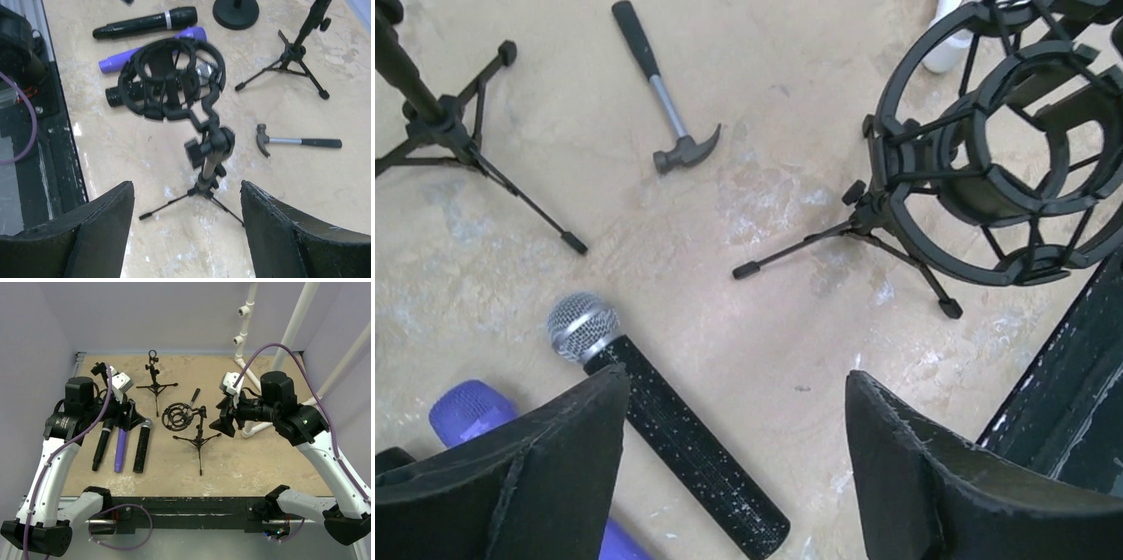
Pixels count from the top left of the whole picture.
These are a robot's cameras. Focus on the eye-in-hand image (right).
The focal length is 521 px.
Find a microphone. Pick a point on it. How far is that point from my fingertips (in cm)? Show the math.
Where the fingertips would meet: pixel (737, 379), depth ≈ 14.8 cm
Microphone: pixel (667, 430), depth ≈ 36.2 cm
Forward = object depth − fingertip depth = 36.2 − 14.8 = 21.4 cm
Right of the fingertips ≈ -6.0 cm
Down from the fingertips ≈ 7.1 cm
Distance = √(forward² + right² + down²) = √(21.4² + (-6.0)² + 7.1²) = 23.3 cm
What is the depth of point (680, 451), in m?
0.361
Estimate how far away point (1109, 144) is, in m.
0.174
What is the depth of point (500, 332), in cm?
38.9
